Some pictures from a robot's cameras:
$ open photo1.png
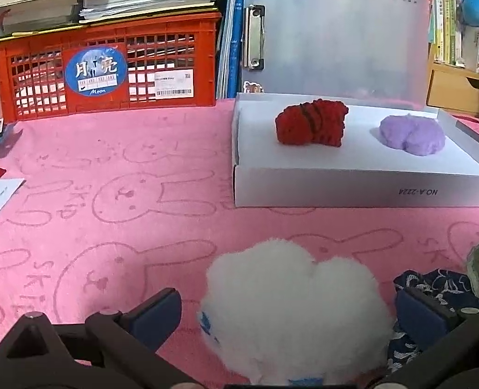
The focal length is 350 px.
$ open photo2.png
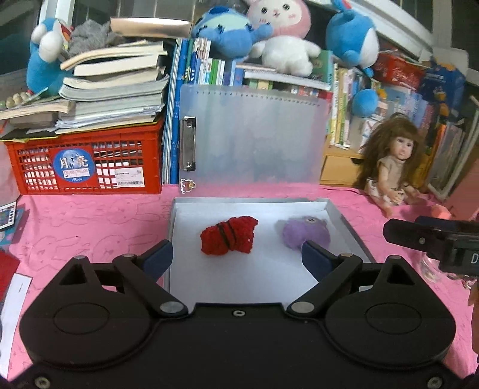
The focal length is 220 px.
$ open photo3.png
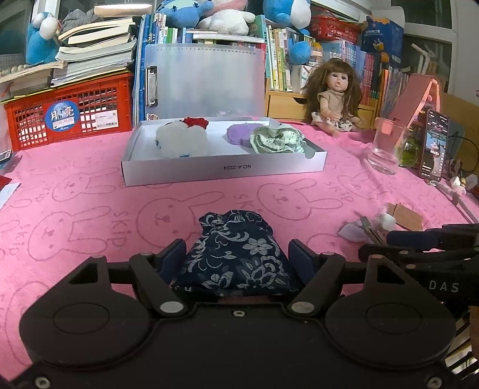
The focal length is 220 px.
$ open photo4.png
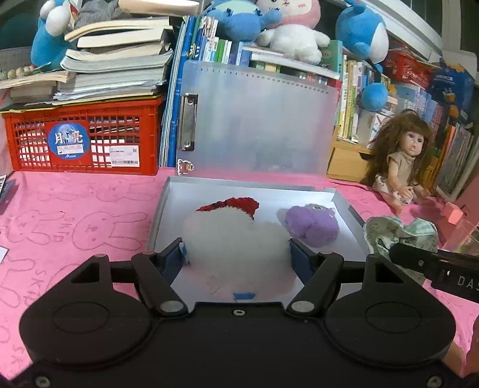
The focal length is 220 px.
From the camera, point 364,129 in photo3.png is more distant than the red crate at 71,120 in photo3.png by 0.200 meters.
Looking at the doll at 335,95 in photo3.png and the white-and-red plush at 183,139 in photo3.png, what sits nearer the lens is the white-and-red plush.
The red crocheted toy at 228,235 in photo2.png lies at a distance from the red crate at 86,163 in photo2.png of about 0.318 meters.
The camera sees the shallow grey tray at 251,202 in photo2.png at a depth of 0.398 meters.
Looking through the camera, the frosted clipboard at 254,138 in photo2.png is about 0.439 meters away.
